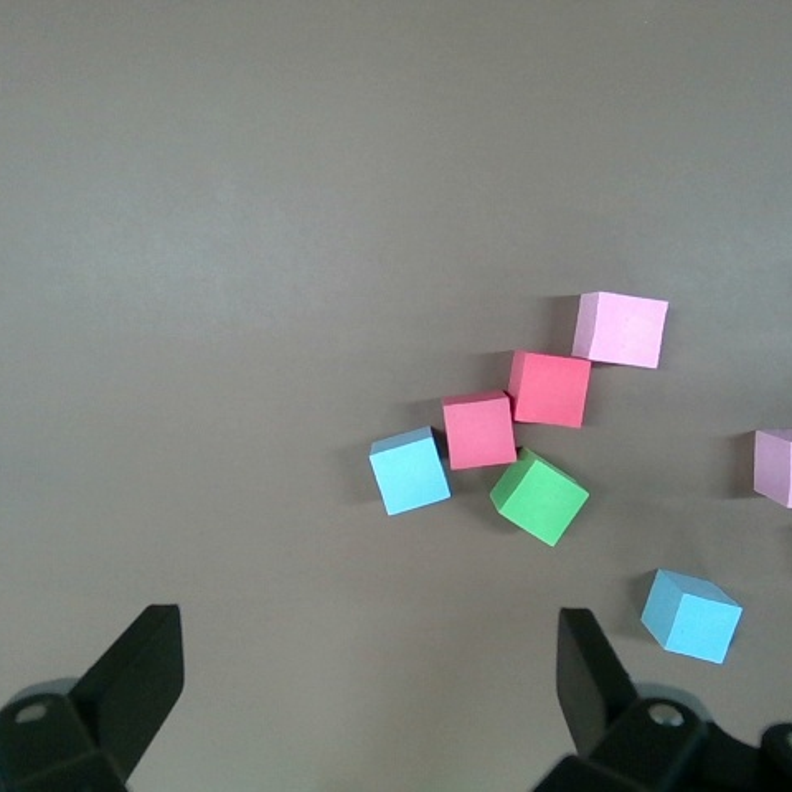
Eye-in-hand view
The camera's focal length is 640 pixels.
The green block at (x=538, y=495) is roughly three inches across.
